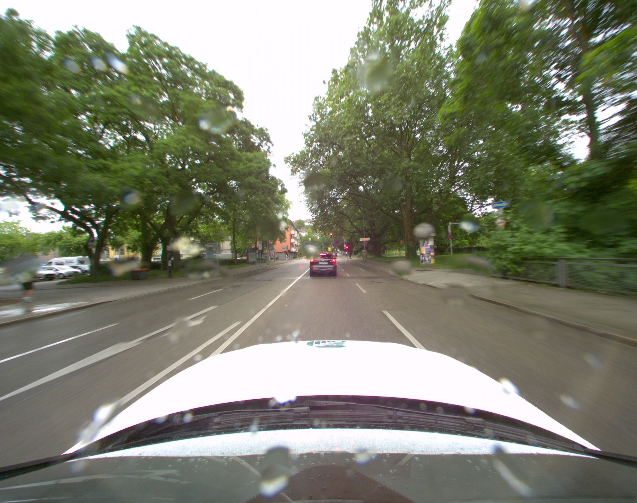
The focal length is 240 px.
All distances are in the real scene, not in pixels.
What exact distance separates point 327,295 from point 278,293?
192 centimetres

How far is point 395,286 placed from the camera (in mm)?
10797

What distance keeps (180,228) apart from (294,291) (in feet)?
70.7

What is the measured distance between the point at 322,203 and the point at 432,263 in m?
24.0

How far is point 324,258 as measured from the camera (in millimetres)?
15267

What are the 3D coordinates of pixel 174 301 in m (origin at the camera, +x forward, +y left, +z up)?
(8.59, 5.35, -1.83)

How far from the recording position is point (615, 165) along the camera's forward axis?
9.70 meters

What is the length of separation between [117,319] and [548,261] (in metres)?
13.4

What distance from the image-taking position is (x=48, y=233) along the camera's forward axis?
55.6 meters

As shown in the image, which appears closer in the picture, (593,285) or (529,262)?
(593,285)

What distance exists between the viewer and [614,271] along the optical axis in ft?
25.8

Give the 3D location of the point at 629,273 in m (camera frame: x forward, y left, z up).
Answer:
(7.20, -9.26, -0.70)

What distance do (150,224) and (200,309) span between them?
71.7ft

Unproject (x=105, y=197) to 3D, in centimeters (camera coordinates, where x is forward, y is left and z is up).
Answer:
(1040, 951, 225)

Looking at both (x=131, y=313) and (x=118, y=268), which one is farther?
(x=118, y=268)

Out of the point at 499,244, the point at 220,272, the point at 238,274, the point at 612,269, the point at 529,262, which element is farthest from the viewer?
the point at 220,272

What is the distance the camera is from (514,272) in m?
9.76

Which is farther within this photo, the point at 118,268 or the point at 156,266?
the point at 156,266

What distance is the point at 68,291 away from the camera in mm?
13628

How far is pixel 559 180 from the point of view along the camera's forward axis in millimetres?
9005

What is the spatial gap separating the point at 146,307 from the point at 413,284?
35.5 feet

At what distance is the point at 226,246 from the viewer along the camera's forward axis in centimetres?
7130

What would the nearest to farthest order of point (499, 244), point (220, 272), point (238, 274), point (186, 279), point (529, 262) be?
point (529, 262) < point (499, 244) < point (186, 279) < point (238, 274) < point (220, 272)
